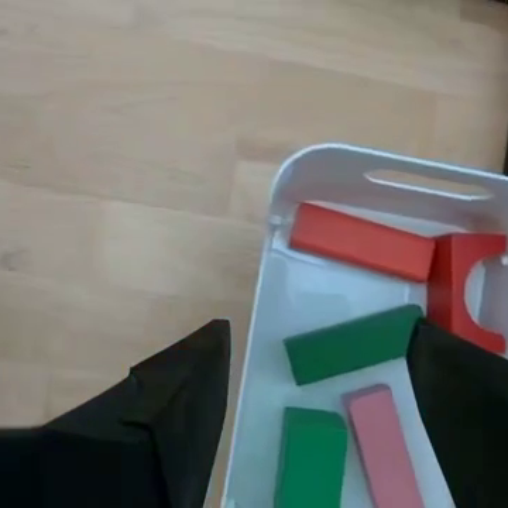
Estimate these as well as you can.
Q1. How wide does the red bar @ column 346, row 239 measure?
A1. Roughly 24 mm.

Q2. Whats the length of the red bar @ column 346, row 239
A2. It comes to about 77 mm.

